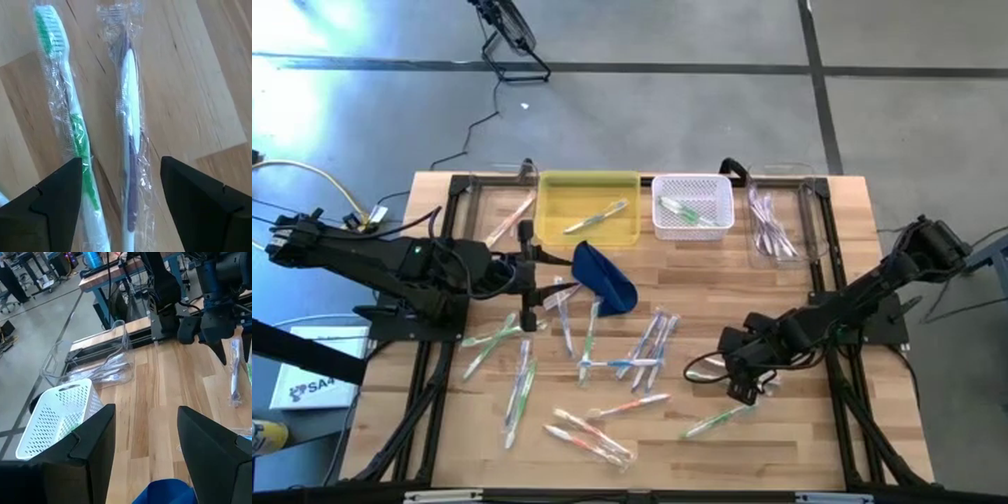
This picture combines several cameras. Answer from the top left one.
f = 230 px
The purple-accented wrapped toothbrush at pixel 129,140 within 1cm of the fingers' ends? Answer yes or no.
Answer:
No
